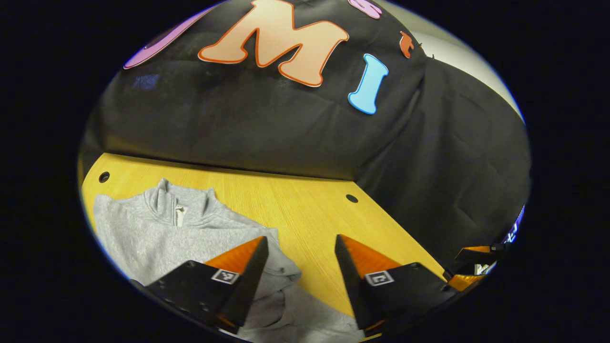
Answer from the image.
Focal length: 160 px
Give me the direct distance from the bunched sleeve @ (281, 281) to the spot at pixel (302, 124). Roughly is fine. 40 cm
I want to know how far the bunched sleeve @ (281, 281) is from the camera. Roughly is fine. 18 cm
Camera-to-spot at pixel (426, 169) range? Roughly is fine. 49 cm
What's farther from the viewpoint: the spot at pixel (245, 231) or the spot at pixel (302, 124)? The spot at pixel (302, 124)
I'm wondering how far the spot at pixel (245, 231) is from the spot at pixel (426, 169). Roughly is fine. 69 cm
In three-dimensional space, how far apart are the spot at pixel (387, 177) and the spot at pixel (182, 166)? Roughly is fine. 78 cm
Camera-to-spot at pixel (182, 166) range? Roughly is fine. 34 cm
